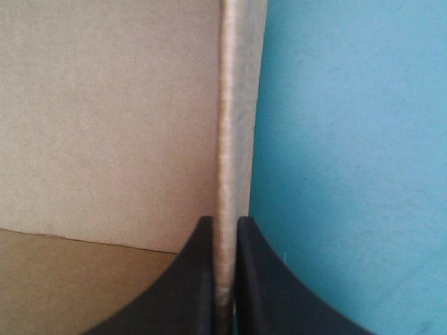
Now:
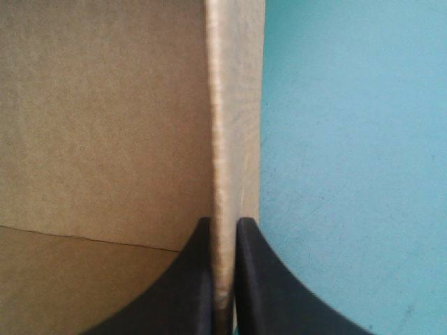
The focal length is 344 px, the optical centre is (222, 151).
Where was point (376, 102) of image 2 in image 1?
[388, 11]
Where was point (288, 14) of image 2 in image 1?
out of view
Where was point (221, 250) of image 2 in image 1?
moved
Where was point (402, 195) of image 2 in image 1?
[422, 161]
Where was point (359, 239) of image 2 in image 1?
[351, 230]
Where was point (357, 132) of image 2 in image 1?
[353, 68]
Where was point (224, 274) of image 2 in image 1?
moved
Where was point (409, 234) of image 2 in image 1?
[429, 221]
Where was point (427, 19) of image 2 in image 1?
out of view
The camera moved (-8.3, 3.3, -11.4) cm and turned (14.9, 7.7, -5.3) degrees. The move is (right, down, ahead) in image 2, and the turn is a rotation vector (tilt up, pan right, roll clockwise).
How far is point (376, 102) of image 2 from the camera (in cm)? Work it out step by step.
Same point in image 1: (388, 11)
Lens distortion: small
With the camera's turn undone = (388, 11) rotated by (-14.9, -7.7, 5.3) degrees = (333, 124)
Shift in x = 333 − 376 = -43 px
Pixels from centre = 333 − 222 = 111 px
Depth = (focal length × move right − pixels from centre × move ahead) ÷ shift = (344 × (-8.3) − 111 × (-11.4)) ÷ (-43) = (-2855.2 − (-1265.4)) ÷ (-43) = -1589.8 ÷ (-43) = 37.0 cm
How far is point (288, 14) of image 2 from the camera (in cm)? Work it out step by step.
Same point in image 1: out of view, so can't triangulate
Estimated depth ≈ 40.3 cm
